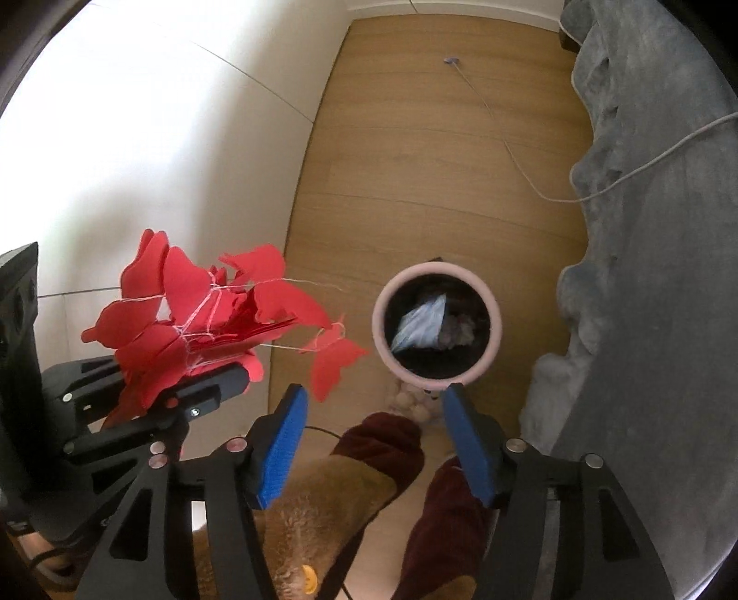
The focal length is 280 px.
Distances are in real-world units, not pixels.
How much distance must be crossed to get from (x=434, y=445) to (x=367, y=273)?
416 millimetres

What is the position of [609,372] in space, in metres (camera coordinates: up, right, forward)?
(-0.056, 0.234, 0.203)

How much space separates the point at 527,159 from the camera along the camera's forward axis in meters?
0.46

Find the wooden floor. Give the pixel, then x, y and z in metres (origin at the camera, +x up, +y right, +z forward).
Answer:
(415, 162), at (0.337, 0.095, 0.553)

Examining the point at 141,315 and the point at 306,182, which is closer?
the point at 141,315

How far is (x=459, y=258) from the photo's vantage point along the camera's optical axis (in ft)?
1.78

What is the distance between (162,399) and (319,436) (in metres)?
0.67

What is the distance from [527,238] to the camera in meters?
0.49

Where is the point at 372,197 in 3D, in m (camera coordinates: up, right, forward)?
(0.265, 0.000, 0.600)

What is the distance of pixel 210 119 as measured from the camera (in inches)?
14.93

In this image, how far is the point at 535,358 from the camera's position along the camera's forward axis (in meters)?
0.50

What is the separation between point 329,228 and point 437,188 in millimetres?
267

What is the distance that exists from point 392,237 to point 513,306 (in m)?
0.29

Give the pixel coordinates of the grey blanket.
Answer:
(655,277)

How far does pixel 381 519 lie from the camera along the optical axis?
2.144 feet

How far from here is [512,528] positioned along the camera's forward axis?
4.4 centimetres

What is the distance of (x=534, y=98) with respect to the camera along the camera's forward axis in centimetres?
42.6

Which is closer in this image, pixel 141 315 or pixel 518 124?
pixel 141 315

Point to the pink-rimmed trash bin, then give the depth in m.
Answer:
[490,302], 0.326 m

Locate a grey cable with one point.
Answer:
(517, 162)

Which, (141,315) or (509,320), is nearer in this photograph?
(141,315)
